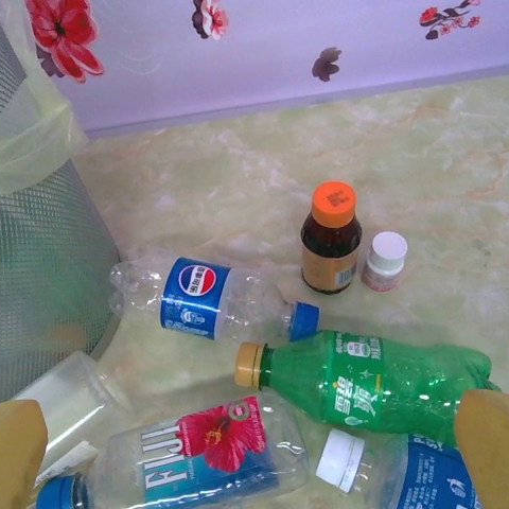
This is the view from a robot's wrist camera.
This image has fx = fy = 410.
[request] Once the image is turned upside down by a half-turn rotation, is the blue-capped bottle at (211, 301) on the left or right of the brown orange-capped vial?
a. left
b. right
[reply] b
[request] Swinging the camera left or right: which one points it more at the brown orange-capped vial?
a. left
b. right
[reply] b
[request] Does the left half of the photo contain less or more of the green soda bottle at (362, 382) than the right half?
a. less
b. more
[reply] a
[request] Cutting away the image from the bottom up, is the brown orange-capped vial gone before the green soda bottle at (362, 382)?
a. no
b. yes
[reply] a
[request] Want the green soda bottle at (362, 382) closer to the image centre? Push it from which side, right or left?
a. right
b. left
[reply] a
